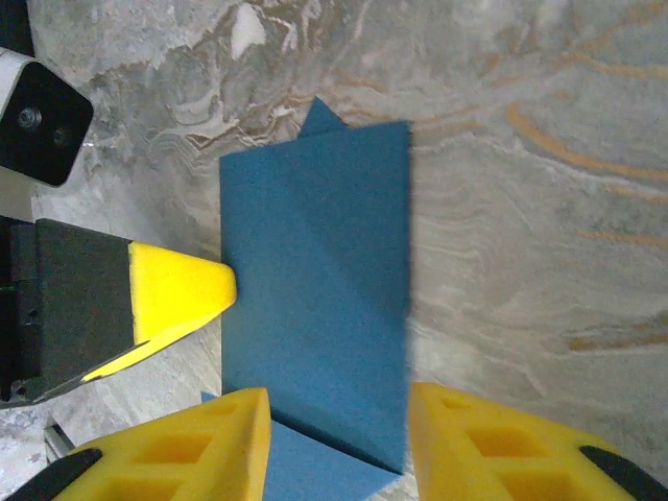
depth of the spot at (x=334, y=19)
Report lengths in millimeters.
about 117 millimeters
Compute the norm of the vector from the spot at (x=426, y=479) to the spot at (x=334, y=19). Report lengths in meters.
about 0.12 meters
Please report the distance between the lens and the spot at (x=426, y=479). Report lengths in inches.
about 3 inches
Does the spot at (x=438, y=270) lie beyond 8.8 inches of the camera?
no
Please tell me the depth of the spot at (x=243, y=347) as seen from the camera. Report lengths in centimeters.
about 17 centimeters
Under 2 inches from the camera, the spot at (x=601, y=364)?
no
